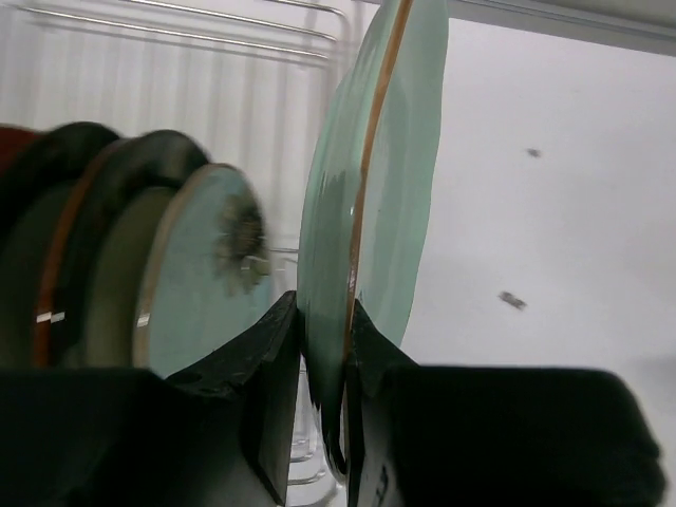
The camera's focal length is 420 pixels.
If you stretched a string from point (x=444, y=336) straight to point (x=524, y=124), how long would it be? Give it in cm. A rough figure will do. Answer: The estimated distance from point (x=524, y=124) to point (x=444, y=336) is 26 centimetres.
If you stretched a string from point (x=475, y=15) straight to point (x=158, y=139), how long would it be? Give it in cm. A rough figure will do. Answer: The estimated distance from point (x=158, y=139) to point (x=475, y=15) is 41 centimetres.
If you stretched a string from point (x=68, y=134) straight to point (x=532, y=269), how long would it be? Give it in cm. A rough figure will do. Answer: The estimated distance from point (x=532, y=269) to point (x=68, y=134) is 43 centimetres.
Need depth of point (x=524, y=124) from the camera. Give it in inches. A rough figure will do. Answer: The range from the camera to point (x=524, y=124) is 18 inches.
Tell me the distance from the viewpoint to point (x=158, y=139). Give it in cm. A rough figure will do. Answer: Point (x=158, y=139) lies at roughly 23 centimetres from the camera.
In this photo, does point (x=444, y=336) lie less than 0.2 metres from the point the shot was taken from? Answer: No
